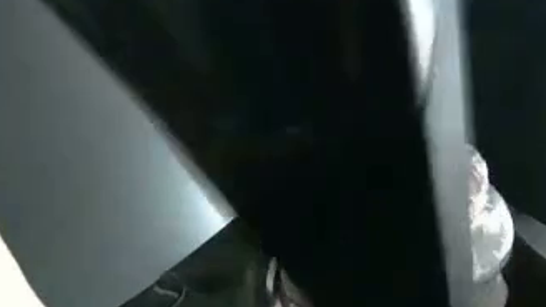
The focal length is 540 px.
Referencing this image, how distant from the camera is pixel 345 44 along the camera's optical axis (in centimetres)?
4.9

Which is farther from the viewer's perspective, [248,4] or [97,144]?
[97,144]

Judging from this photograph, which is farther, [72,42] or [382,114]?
[72,42]

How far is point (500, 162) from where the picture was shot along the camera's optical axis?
4.27 inches

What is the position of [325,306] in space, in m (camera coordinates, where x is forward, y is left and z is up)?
(0.075, -0.007, -0.021)

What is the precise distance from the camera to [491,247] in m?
0.08

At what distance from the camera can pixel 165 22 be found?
5.6 centimetres

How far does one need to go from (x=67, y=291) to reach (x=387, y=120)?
269 millimetres

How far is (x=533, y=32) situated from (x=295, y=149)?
7.0 centimetres

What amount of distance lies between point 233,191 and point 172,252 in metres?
0.29

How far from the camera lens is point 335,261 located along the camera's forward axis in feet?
0.22

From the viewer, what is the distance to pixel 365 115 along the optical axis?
5.2cm

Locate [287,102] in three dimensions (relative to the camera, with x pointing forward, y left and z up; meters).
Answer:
(0.054, -0.002, 0.005)

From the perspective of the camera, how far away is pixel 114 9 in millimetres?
58

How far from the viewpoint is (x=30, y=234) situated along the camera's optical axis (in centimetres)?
28.3

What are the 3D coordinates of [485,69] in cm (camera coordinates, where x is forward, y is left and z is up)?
(10.8, -4.4, 1.7)

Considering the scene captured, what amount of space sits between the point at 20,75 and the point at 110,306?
0.442 feet

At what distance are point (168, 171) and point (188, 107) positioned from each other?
0.32 m

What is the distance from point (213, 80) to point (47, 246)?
0.26 metres

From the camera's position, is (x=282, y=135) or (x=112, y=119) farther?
(x=112, y=119)

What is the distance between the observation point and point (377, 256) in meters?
0.06
